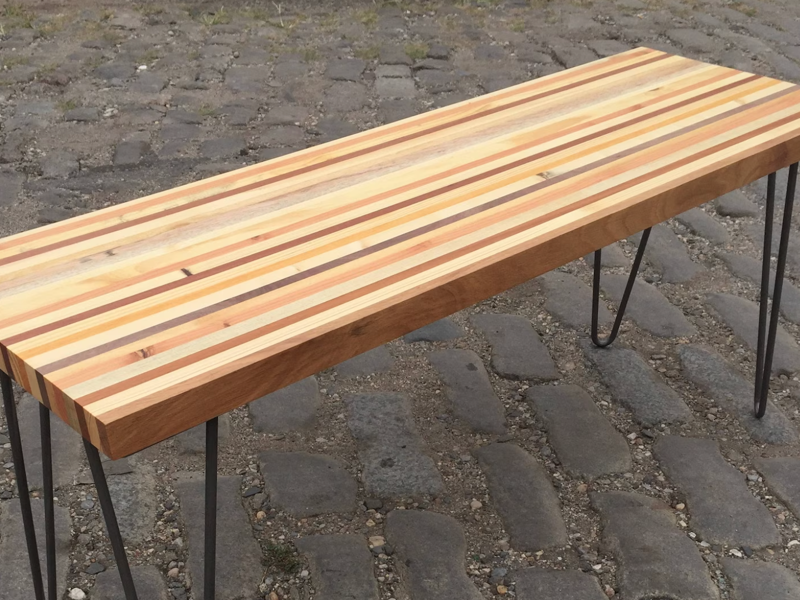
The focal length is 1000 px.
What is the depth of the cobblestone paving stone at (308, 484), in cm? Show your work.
Edges: (265, 484), (357, 484)
Real size ≈ 24.2 cm
Size in the image = 357 − 265 = 92 px
Depth = focal length × real size / size in the image = 1000 × 24.2 / 92 = 263.0 cm
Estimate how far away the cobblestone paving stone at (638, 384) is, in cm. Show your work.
Edges: (587, 344), (667, 423)
Real size ≈ 33.9 cm
Size in the image = √((667 − 587)² + (423 − 344)²) = 112 px
Depth = focal length × real size / size in the image = 1000 × 33.9 / 112 = 302.7 cm
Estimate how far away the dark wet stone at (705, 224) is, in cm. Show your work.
Edges: (685, 211), (725, 242)
Real size ≈ 19.9 cm
Size in the image = √((725 − 685)² + (242 − 211)²) = 51 px
Depth = focal length × real size / size in the image = 1000 × 19.9 / 51 = 390.2 cm
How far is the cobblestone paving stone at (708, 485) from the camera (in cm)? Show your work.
Edges: (671, 435), (752, 548)
Real size ≈ 36.3 cm
Size in the image = √((752 − 671)² + (548 − 435)²) = 139 px
Depth = focal length × real size / size in the image = 1000 × 36.3 / 139 = 261.2 cm
